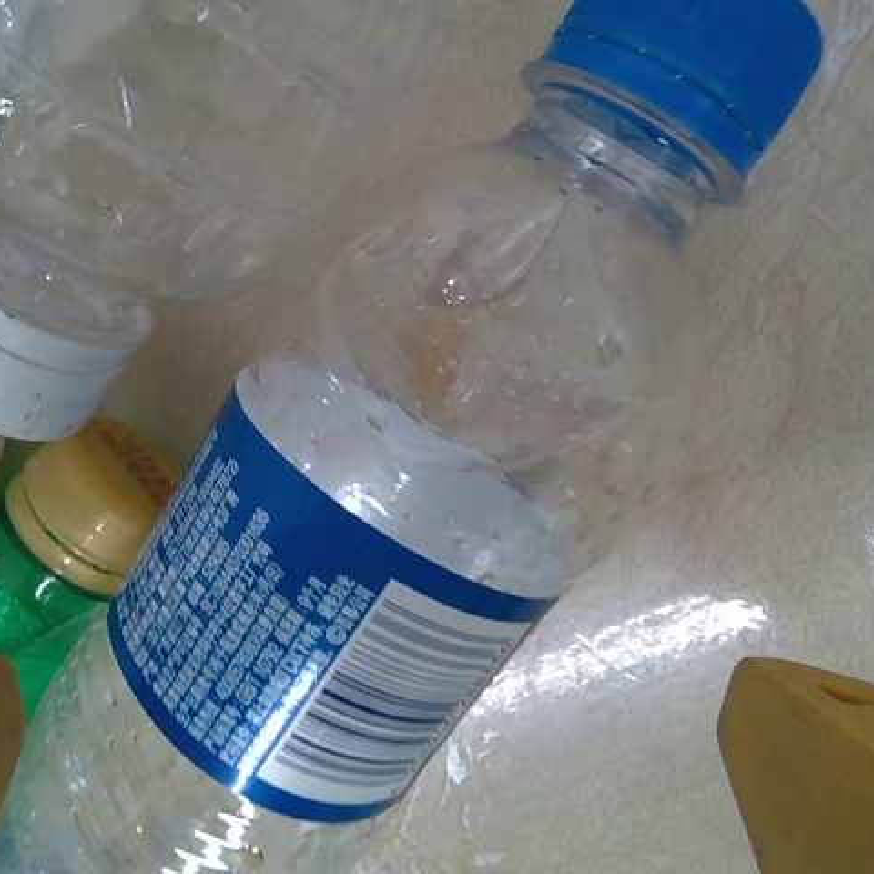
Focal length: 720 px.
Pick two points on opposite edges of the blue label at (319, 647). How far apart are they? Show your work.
True size ≈ 4.8 cm
Opposite edges: (151, 539), (449, 731)
Size in pixels = sqrt((449 - 151)^2 + (731 - 539)^2) = 354 px
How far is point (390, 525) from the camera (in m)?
0.083
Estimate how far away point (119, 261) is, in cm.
9.7
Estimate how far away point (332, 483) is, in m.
0.083
